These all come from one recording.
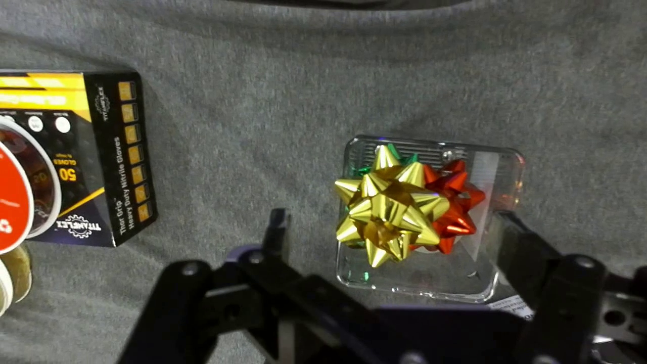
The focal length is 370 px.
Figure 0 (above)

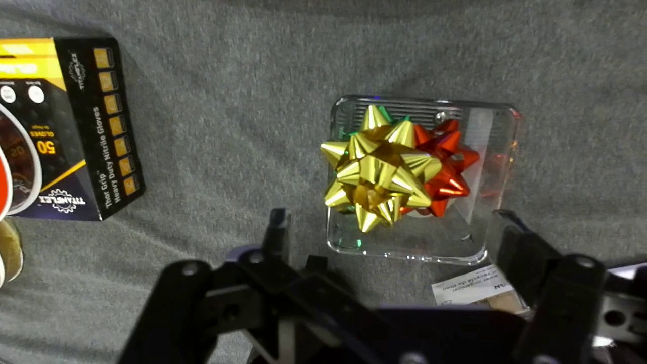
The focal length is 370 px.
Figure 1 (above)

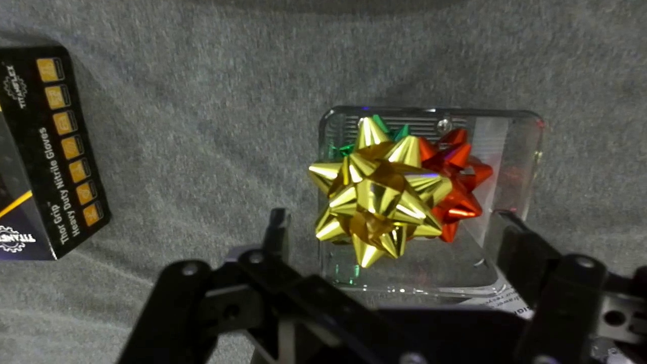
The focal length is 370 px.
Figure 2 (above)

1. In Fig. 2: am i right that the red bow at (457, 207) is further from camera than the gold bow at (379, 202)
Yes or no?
yes
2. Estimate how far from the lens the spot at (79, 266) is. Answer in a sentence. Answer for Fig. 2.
It's 31.8 centimeters away.
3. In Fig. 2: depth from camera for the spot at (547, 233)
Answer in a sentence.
The depth is 26.8 centimeters.
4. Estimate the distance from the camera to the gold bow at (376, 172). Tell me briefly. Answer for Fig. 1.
20.0 centimeters from the camera.
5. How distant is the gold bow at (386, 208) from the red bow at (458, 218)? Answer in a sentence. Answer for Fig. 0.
I'd say 5.6 centimeters.
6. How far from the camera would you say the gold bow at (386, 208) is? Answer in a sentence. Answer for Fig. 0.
Its depth is about 20.8 centimeters.
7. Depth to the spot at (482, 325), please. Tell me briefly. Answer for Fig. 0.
Maybe 8.9 centimeters.
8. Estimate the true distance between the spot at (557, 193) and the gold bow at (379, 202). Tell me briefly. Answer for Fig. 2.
About 16.5 centimeters apart.
